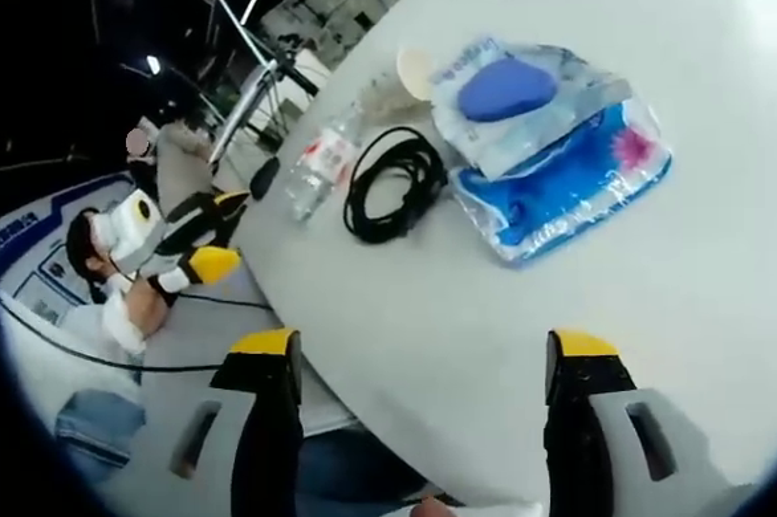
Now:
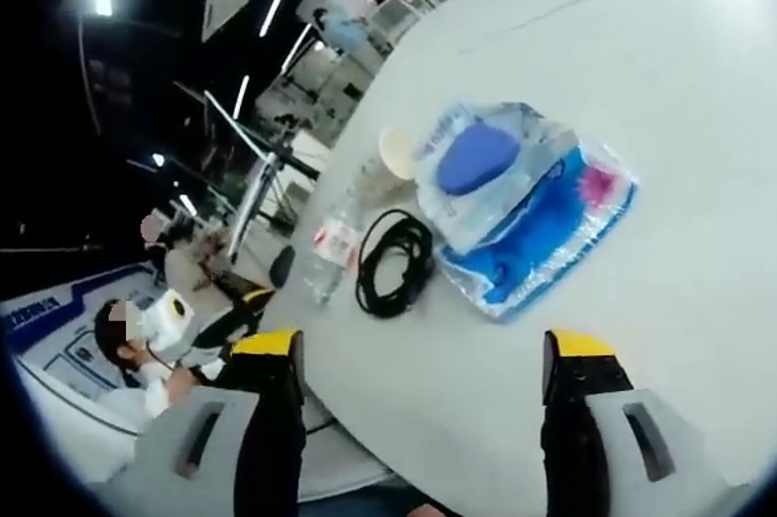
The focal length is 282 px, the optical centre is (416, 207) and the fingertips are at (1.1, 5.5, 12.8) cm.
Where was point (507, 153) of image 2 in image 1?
[543, 91]
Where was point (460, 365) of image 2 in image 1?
[457, 308]
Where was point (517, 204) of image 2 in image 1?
[553, 141]
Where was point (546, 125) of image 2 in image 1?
[595, 71]
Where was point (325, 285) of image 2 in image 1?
[309, 200]
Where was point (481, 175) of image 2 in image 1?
[510, 107]
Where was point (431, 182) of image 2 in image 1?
[450, 106]
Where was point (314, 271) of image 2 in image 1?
[299, 182]
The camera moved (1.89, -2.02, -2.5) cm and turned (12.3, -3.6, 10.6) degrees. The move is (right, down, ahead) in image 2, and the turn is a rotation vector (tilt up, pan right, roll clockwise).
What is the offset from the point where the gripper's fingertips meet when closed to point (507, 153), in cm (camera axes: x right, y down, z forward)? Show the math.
In image 1: (543, 91)
Lens distortion: too large to triangulate
Depth ≈ 20.1 cm
Right of the camera ≈ 6.8 cm
Down from the camera ≈ -4.1 cm
Offset = (right, down, depth) - fingertips = (6.8, -4.1, 20.1) - (1.1, 5.5, 12.8) = (5.7, -9.6, 7.3) cm
If I closed now, would that point be between the fingertips? no
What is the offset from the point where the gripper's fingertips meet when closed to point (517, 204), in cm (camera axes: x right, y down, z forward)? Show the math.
In image 1: (553, 141)
Lens distortion: too large to triangulate
Depth ≈ 17.5 cm
Right of the camera ≈ 6.5 cm
Down from the camera ≈ -0.2 cm
Offset = (right, down, depth) - fingertips = (6.5, -0.2, 17.5) - (1.1, 5.5, 12.8) = (5.4, -5.7, 4.7) cm
If I closed now, would that point be between the fingertips? no
